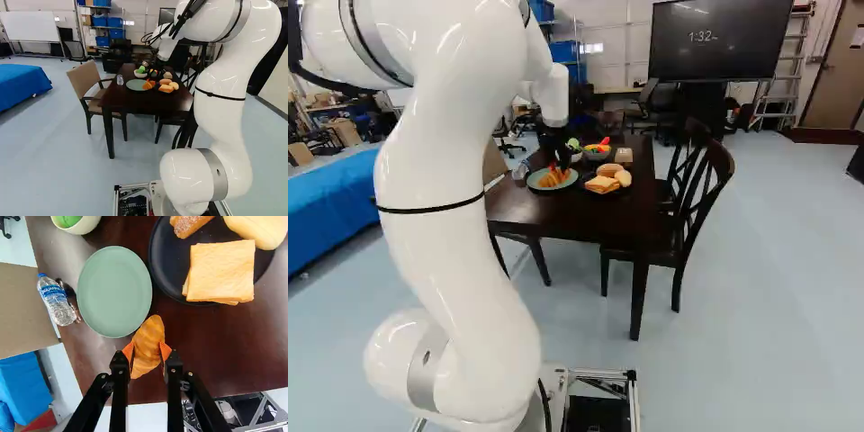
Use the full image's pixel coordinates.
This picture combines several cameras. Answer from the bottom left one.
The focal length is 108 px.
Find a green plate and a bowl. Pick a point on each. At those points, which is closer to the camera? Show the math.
Green plate: pixel (114, 292), depth ≈ 32.3 cm
Bowl: pixel (82, 224), depth ≈ 27.4 cm
Compare the depths: 27.4 < 32.3
Closer to the camera: bowl
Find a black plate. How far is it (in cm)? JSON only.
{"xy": [173, 283], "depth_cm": 26.4}
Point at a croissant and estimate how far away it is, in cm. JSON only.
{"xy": [148, 340], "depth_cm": 18.1}
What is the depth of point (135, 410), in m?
1.267
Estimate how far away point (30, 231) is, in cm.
40.9
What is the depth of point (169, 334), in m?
0.291
